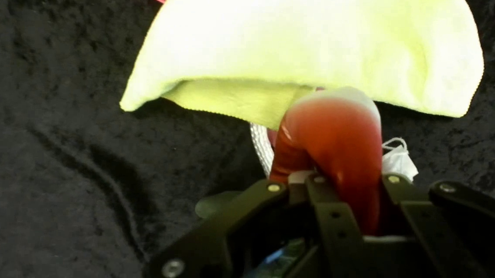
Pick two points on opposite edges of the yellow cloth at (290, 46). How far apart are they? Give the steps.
True size ≈ 27.4 cm
Edge pixels: (142, 46), (480, 46)
Size in the image = 480 - 142 = 338 px
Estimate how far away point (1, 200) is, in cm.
25.2
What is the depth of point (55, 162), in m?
0.257
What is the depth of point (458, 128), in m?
0.323
